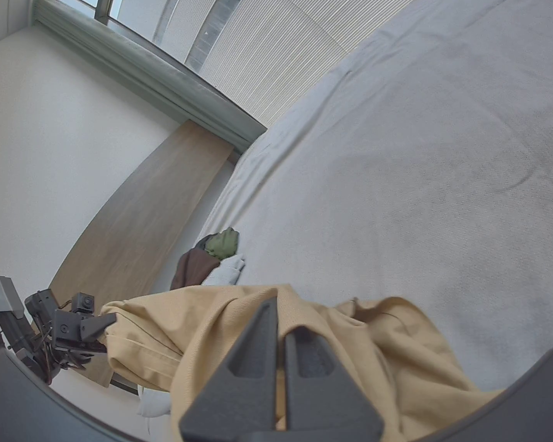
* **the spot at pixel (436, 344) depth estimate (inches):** 3.5
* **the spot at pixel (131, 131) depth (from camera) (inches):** 38.9
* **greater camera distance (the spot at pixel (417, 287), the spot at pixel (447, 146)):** spot at pixel (447, 146)
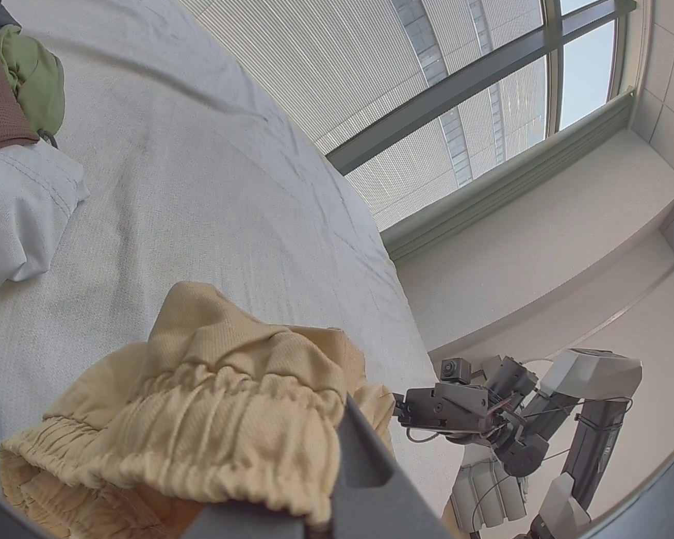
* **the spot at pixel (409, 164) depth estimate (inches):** 61.4
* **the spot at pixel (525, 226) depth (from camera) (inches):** 73.2
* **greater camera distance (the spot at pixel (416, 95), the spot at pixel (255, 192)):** spot at pixel (416, 95)
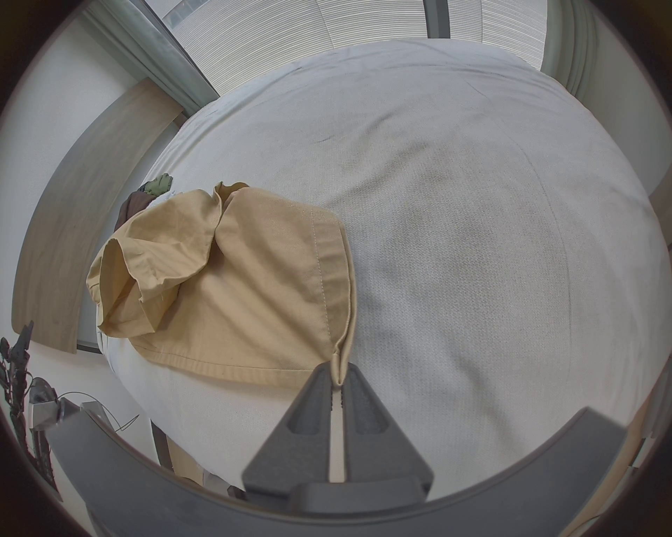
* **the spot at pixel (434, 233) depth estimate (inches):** 5.3
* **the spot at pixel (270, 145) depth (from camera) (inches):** 10.2
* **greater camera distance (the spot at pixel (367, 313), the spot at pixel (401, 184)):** spot at pixel (401, 184)
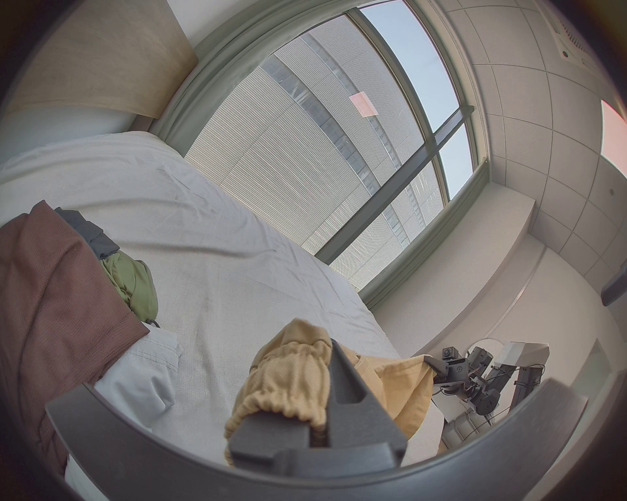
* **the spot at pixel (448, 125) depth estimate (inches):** 48.5
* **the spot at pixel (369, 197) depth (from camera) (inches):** 57.6
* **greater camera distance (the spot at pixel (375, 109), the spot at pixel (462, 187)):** spot at pixel (462, 187)
